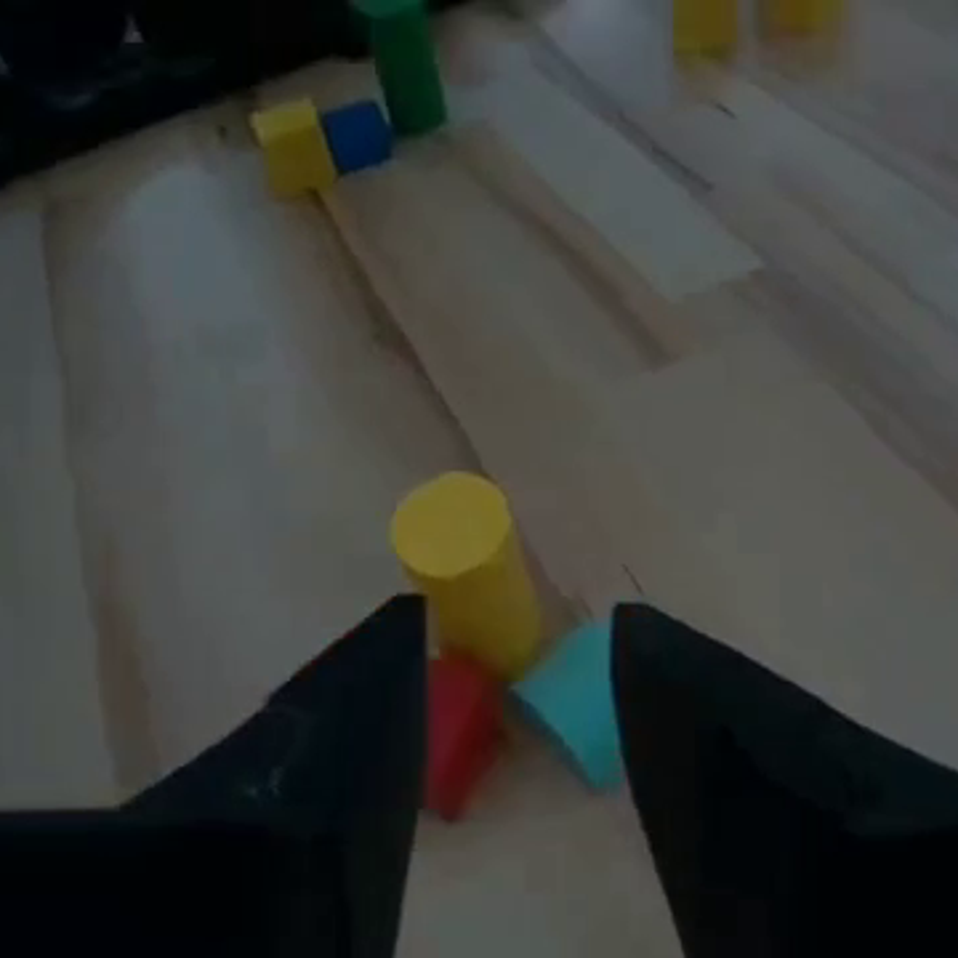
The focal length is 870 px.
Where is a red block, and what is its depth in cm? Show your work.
Position in the image: (459, 730)
Edges: (465, 655), (465, 802)
Apparent span = 802 − 655 = 147 px
True span ≈ 3.8 cm
Depth = focal length × true span ÷ apparent span = 870 × 3.8 ÷ 147 = 22.5 cm
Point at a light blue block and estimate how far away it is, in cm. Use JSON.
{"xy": [578, 703], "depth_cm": 21.7}
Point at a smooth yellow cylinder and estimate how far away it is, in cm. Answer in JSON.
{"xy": [459, 557], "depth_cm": 20.0}
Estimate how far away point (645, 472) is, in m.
0.280
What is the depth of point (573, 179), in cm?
39.2
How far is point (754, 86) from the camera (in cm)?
41.2
